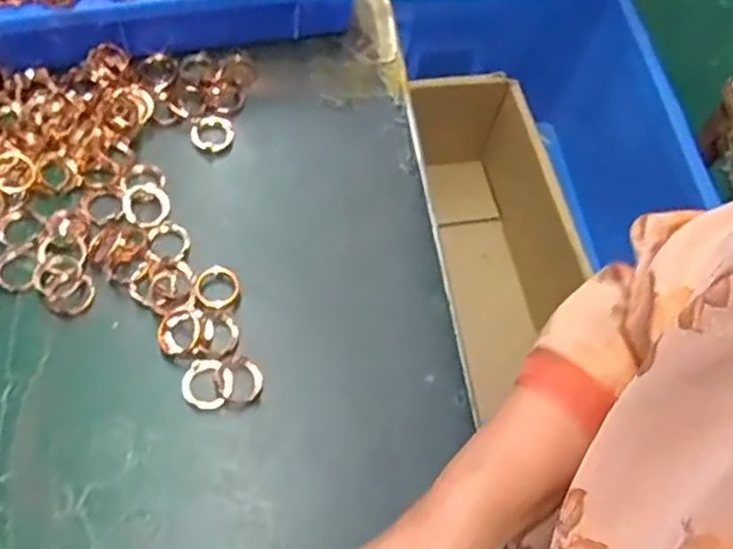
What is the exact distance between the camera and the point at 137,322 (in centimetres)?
42.4

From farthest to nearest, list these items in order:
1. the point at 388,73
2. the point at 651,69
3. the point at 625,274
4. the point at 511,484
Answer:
the point at 651,69
the point at 388,73
the point at 625,274
the point at 511,484

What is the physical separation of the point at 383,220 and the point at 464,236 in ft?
1.454

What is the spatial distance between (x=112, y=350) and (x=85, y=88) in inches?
7.62

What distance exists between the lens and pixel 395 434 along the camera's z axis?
412 mm

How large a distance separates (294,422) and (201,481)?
6.0 centimetres

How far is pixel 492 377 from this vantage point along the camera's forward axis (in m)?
0.858

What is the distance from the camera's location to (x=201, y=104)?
49.6 centimetres

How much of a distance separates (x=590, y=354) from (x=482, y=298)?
0.550 meters

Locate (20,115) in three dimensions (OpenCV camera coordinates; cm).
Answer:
(-23.0, -10.6, 46.8)

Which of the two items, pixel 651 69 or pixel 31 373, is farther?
pixel 651 69

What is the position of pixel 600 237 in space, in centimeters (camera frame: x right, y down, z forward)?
(28.6, -4.5, 85.7)

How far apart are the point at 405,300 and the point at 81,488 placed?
215 mm

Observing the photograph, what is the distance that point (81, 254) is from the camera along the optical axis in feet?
1.402

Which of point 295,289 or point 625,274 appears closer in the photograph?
point 625,274

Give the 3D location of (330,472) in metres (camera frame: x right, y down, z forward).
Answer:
(-0.020, 0.112, 0.397)

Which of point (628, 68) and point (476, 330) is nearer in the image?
point (628, 68)

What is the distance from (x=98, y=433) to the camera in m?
0.390

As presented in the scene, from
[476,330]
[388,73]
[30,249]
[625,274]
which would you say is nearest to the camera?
[625,274]

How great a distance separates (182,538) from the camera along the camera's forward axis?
0.370m

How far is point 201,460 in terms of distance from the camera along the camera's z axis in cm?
39.0

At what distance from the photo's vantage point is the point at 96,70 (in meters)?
0.482

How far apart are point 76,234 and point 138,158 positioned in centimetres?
7.0
